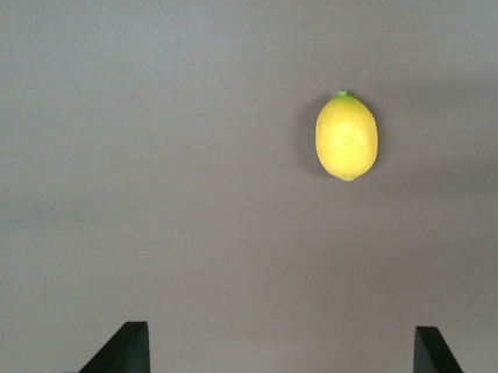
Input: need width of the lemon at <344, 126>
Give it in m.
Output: 0.065
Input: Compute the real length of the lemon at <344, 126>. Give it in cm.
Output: 9.4
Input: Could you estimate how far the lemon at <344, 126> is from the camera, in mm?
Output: 462
